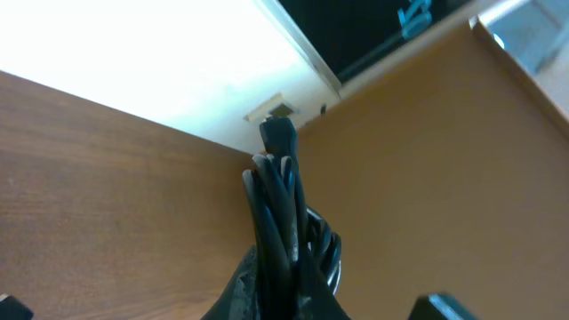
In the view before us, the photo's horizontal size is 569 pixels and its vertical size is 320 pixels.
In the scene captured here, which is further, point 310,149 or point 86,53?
point 310,149

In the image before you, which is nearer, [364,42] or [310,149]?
[364,42]

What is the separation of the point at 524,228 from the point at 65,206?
921mm

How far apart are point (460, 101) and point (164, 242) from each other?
0.809 metres

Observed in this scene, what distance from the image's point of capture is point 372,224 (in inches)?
32.78

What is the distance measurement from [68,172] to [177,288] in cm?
27.0

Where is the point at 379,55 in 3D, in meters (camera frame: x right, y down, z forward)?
(0.295, -0.329, 0.902)

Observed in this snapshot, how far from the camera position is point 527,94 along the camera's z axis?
2.346 feet

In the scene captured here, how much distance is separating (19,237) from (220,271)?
36.1 cm

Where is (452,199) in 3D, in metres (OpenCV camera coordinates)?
(0.434, 0.102, 0.746)

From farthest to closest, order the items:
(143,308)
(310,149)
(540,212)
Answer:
(310,149) > (540,212) > (143,308)

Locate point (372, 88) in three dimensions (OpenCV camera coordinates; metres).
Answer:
(0.278, -0.228, 0.913)

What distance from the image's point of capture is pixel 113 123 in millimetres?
591

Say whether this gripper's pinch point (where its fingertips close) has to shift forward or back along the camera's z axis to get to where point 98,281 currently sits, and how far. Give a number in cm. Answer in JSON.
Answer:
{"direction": "forward", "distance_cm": 32.2}

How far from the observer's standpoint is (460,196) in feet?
2.421

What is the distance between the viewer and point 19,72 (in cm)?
46.6

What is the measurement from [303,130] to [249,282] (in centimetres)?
94.4

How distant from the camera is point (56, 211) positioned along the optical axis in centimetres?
41.8

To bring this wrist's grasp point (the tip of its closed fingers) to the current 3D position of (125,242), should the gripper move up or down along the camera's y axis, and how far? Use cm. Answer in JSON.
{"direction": "down", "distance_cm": 10.4}

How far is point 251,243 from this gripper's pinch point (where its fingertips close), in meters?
0.715

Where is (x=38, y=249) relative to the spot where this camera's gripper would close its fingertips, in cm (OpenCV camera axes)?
(-32.5, 8.4, 28.2)

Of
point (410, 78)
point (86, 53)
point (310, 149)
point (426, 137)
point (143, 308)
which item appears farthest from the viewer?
point (310, 149)

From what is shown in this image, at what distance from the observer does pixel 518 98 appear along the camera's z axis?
716 mm

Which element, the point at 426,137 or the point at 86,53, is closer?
the point at 86,53

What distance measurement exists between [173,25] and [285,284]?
1.741 feet

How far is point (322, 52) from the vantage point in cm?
80.8

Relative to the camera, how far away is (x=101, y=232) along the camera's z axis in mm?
458
